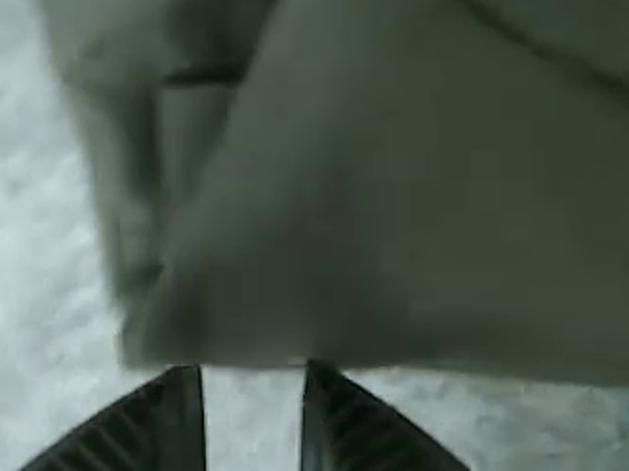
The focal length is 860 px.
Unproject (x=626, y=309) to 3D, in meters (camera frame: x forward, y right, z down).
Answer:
(0.142, 0.050, 0.012)

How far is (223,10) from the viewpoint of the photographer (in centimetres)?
13.3

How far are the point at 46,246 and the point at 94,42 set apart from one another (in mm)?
37

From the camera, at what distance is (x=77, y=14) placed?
13.7 centimetres

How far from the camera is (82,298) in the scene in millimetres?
150

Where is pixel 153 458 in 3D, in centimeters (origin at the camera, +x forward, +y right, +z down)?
(11.3, -2.1, 3.0)

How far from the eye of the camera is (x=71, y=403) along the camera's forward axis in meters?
0.154

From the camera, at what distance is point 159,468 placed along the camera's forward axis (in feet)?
0.377

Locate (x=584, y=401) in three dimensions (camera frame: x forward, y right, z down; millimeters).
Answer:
(152, 46, 29)

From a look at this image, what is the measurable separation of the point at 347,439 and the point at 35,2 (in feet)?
0.286

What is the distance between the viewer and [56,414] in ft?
0.506

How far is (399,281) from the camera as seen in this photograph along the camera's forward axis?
0.435ft

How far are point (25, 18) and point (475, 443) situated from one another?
107 mm

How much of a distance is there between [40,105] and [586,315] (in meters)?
0.096

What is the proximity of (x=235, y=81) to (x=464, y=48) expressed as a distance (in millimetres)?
36

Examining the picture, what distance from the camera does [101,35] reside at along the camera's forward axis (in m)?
0.136

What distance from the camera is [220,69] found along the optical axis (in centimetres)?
13.2

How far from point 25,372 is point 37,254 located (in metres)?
0.022
